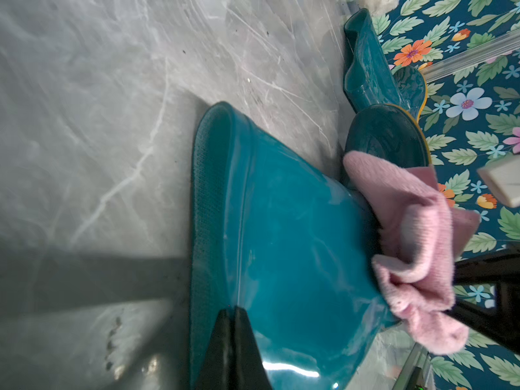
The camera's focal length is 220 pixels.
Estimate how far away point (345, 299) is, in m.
0.154
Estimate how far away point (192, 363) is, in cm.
9.6
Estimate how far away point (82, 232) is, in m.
0.080
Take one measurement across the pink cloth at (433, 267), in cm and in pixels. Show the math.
Physical size ≈ 16.2 cm
Edge pixels: (405, 169), (457, 350)
Apparent size = √((457 - 405)² + (350 - 169)²) = 188 px
